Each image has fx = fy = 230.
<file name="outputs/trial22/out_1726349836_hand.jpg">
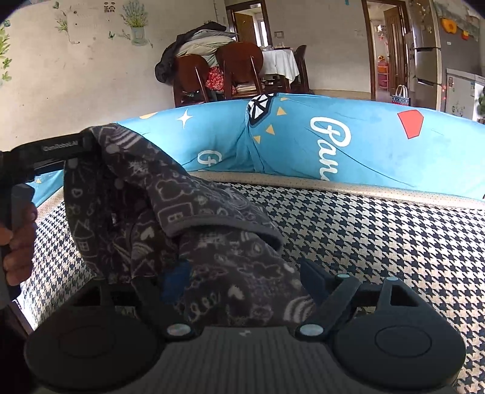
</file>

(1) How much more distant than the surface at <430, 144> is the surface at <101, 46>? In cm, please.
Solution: 65.8 centimeters.
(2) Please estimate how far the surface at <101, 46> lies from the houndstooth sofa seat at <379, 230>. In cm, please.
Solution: 176.9 centimeters.
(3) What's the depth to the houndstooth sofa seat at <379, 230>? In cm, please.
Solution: 32.0 centimeters.
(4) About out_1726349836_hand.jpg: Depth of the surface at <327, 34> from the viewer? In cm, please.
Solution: 277.4 centimeters.
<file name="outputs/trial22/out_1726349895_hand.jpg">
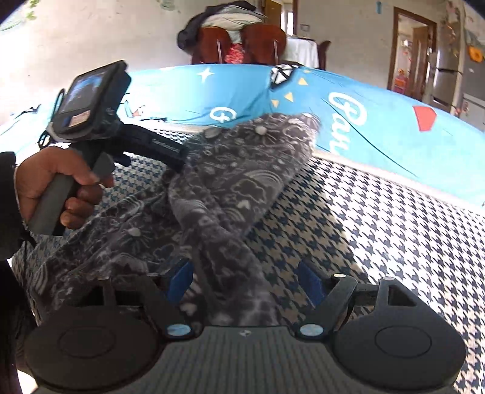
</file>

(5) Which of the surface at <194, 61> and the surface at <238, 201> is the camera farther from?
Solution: The surface at <194, 61>.
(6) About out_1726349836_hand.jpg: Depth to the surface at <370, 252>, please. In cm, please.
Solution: 29.3 centimeters.
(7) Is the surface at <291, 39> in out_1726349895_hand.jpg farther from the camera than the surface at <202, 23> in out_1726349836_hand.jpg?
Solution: No.
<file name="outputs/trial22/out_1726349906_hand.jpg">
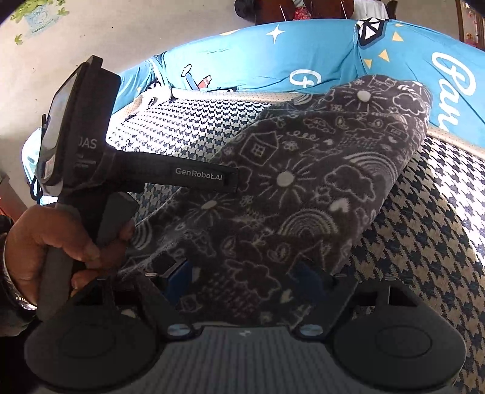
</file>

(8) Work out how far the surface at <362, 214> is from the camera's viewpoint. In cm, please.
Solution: 14.7 centimeters.
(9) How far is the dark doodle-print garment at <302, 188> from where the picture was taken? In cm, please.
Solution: 17.4 centimeters.
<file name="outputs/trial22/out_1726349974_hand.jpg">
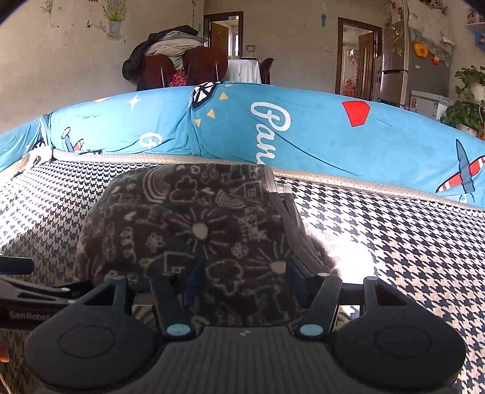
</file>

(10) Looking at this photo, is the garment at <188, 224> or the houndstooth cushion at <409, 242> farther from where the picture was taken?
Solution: The houndstooth cushion.
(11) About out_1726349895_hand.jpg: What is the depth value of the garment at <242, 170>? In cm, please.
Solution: 29.4 centimeters.
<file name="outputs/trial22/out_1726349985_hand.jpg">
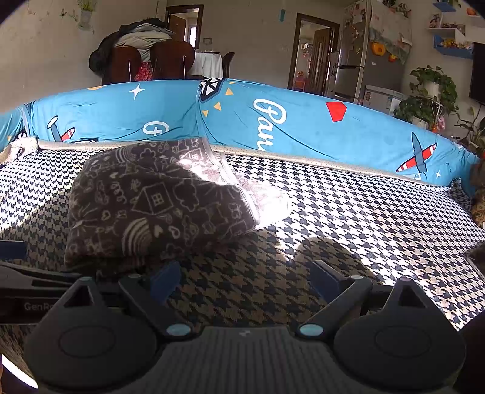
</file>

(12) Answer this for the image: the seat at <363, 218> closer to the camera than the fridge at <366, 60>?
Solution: Yes.
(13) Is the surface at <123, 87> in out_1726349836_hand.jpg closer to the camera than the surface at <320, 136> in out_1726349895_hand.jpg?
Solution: No.
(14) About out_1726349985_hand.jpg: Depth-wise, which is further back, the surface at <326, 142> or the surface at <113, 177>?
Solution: The surface at <326, 142>.
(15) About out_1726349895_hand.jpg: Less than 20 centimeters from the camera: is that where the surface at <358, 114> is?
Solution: No.
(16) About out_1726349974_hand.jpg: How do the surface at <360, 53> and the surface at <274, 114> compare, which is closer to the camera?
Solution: The surface at <274, 114>.
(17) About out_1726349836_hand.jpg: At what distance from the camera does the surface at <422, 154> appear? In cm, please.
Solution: 33.9 centimeters.
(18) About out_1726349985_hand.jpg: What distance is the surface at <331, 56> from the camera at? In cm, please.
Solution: 251.6 centimeters.
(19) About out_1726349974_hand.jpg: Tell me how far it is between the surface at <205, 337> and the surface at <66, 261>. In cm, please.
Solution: 29.8 centimeters.
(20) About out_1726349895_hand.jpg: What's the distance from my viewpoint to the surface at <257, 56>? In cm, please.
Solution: 142.2 centimeters.
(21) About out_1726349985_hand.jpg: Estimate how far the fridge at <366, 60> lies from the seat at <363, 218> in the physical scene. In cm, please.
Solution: 226.2 centimeters.
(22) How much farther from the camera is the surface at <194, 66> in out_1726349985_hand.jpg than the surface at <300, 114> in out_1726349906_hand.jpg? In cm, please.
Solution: 136.8 centimeters.
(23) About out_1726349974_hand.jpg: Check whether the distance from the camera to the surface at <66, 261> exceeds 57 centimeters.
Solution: No.
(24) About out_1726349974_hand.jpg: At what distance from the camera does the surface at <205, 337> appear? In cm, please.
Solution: 5.4 centimeters.
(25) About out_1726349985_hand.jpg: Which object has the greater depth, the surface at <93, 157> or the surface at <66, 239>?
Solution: The surface at <93, 157>.
